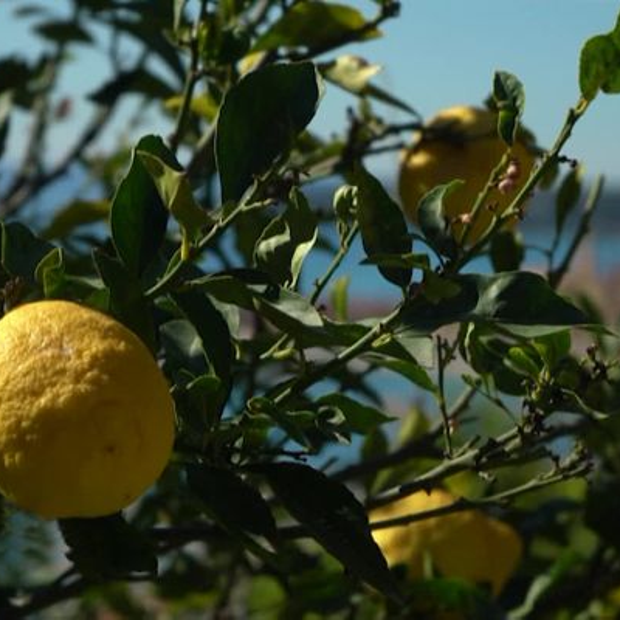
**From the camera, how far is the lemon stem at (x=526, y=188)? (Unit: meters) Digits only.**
0.70

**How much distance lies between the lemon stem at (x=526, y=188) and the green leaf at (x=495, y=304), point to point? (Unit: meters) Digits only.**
0.04

